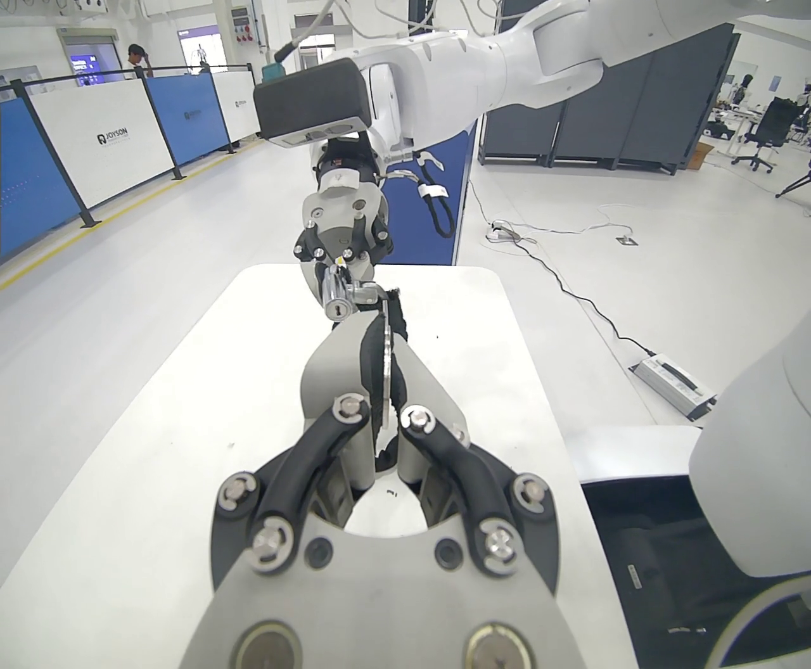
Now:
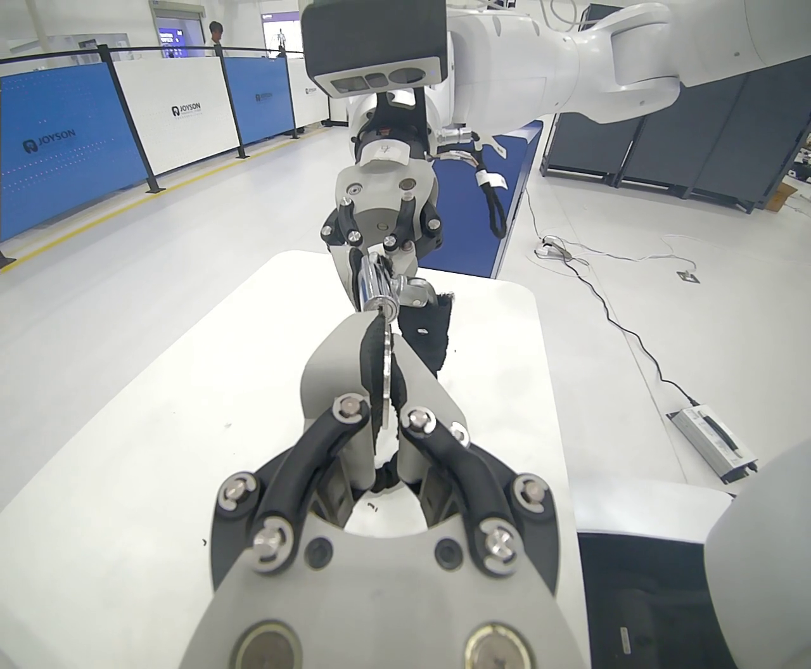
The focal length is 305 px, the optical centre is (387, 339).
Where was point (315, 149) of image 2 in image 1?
[254, 162]
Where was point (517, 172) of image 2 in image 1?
[461, 165]
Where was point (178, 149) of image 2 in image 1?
[109, 178]
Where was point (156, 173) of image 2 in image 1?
[88, 206]
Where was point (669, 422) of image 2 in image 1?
[632, 375]
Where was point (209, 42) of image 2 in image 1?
[127, 64]
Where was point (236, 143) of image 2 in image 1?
[169, 165]
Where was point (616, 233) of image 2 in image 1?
[557, 210]
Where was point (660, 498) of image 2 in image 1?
[639, 441]
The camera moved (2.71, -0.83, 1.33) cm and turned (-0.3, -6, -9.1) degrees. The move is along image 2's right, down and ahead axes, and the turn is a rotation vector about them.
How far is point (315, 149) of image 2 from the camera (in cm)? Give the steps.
Same point in image 1: (254, 162)
Lens distortion: small
Without the rotation = (254, 162) rotated by (0.3, 6, 9.1) degrees = (318, 150)
Parallax in x = 318 - 315 = 3 px, too small to triangulate
Depth by eye ≈ 429.4 cm
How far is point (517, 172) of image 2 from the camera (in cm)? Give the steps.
Same point in image 1: (461, 165)
Lens distortion: small
Without the rotation = (461, 165) rotated by (0.3, 6, 9.1) degrees = (524, 173)
Parallax in x = 524 - 517 = 7 px, too small to triangulate
Depth by eye ≈ 92.7 cm
